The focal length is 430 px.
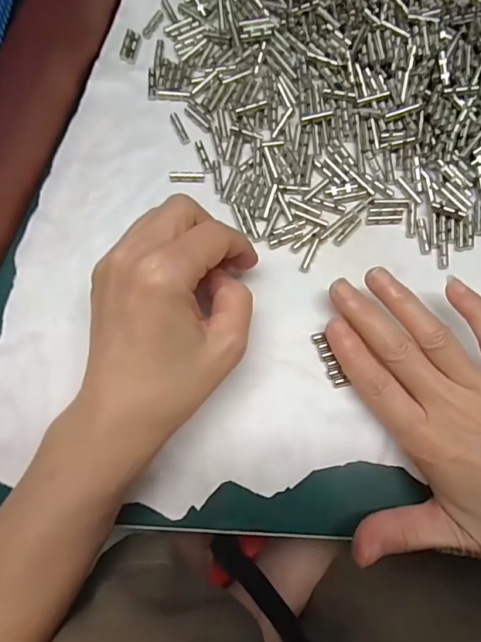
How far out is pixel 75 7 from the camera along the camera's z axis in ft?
0.869

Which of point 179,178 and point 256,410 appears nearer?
point 256,410

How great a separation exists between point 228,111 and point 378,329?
159 mm

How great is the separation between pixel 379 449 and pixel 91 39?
0.968 feet

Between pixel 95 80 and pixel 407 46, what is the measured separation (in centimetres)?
19.2

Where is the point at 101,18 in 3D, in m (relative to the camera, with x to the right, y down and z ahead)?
(-0.088, -0.192, 0.275)

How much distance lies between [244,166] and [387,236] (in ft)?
0.303

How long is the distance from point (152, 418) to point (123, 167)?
0.514 feet

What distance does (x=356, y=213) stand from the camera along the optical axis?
0.808 feet

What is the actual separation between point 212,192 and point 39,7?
0.146 meters

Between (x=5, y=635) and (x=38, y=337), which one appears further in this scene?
(x=38, y=337)

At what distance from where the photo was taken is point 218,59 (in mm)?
271

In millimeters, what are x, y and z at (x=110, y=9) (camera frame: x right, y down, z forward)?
(-84, -200, 278)

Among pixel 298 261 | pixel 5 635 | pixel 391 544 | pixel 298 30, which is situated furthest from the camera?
pixel 298 30

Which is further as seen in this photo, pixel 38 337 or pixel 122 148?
pixel 122 148

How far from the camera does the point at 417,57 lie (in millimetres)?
260

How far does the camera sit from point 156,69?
10.59 inches

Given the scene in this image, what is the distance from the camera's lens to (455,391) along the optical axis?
201mm

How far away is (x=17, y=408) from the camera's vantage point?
0.220 meters

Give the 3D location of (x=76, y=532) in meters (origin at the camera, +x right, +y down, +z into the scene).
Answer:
(-0.065, 0.084, 0.172)

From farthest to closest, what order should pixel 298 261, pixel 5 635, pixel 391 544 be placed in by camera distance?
pixel 298 261 > pixel 391 544 > pixel 5 635

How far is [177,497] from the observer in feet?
0.689

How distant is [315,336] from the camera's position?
0.229 metres
